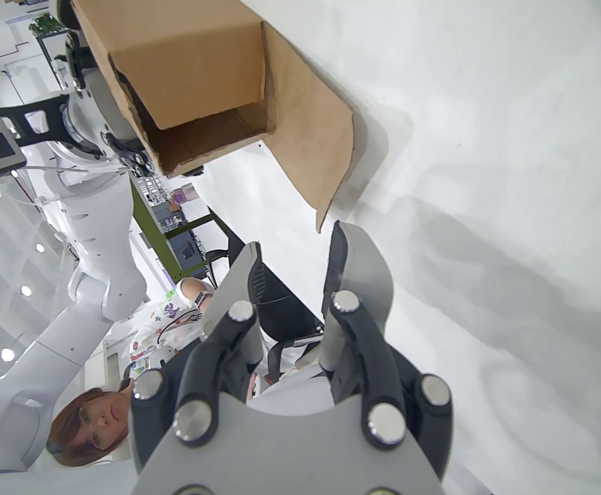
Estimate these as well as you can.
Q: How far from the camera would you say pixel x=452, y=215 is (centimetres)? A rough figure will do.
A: Estimated at 10 centimetres.
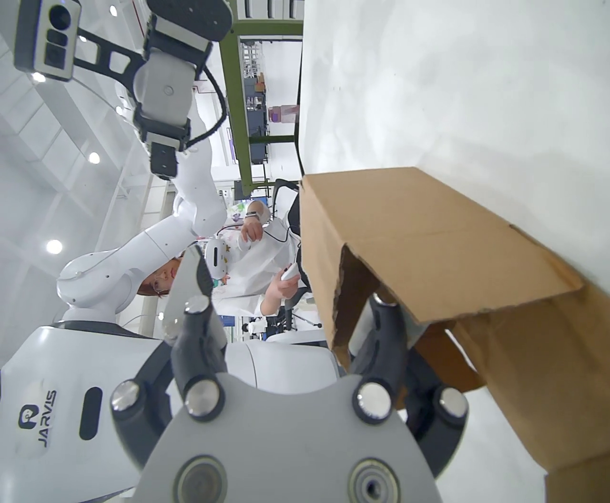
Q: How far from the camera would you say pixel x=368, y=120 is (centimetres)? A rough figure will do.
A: Estimated at 20 centimetres.
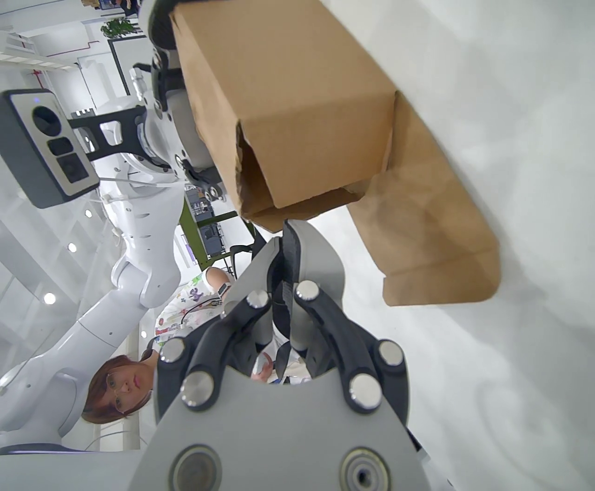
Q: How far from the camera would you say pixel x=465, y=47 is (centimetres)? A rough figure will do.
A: Estimated at 7 centimetres.
